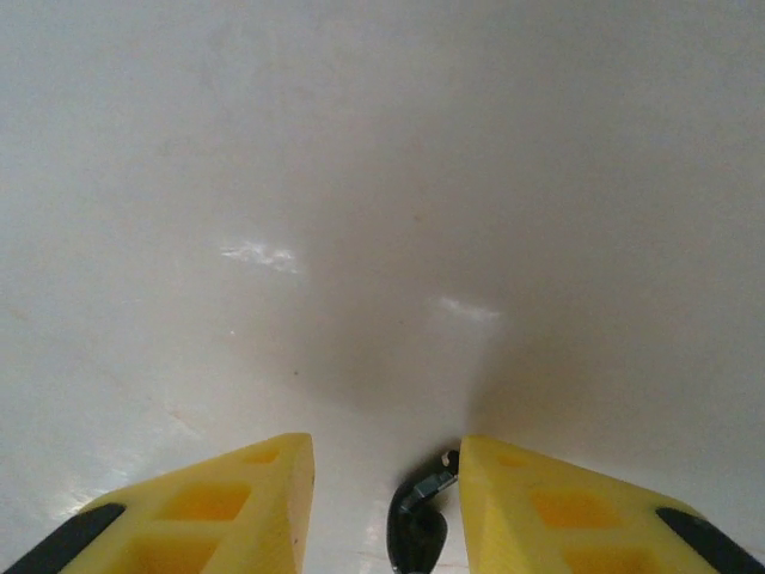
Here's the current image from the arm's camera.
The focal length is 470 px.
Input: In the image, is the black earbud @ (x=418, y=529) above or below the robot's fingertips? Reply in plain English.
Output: In the image, the black earbud @ (x=418, y=529) is below the robot's fingertips.
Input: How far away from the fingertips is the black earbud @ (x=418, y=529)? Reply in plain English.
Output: The Euclidean distance from the gripper fingertips to the black earbud @ (x=418, y=529) is 2.3 centimetres.
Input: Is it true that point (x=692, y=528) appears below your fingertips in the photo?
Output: Yes.
